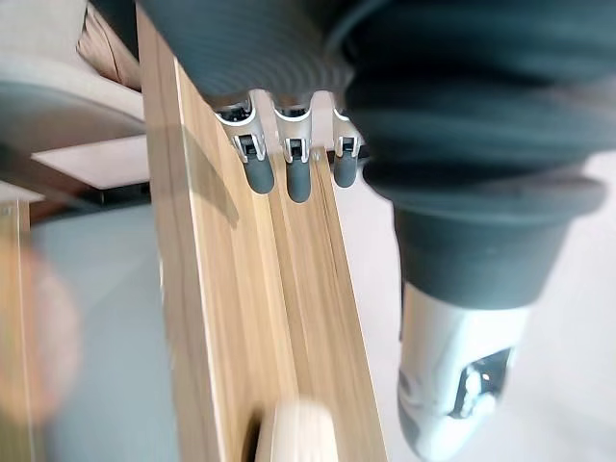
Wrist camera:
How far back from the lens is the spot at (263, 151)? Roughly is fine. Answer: Around 0.13 metres.
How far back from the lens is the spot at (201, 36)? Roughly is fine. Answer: Around 0.06 metres.
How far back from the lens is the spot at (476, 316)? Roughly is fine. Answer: Around 0.06 metres.
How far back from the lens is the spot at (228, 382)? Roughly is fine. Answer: Around 0.09 metres.
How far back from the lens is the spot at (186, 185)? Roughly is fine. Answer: Around 0.09 metres.
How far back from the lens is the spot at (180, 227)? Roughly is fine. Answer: Around 0.09 metres.
